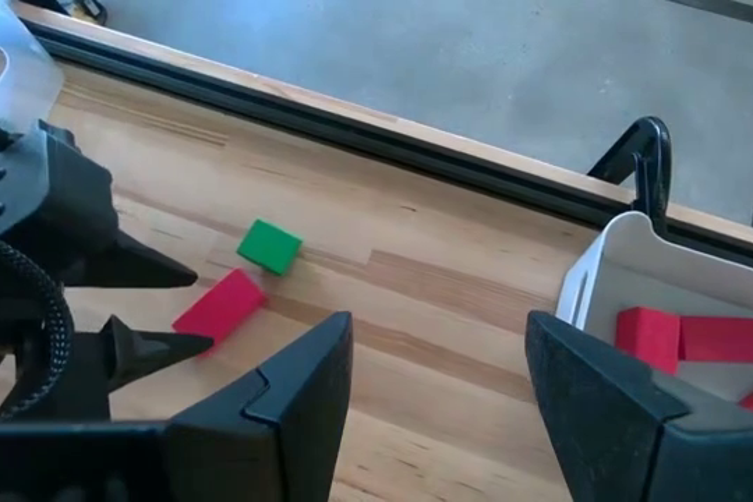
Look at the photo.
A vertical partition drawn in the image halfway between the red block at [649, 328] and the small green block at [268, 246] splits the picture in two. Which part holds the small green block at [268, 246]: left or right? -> left
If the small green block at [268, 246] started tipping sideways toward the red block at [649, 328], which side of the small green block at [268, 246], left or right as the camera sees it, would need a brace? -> right
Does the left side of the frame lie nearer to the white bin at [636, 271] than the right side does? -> no
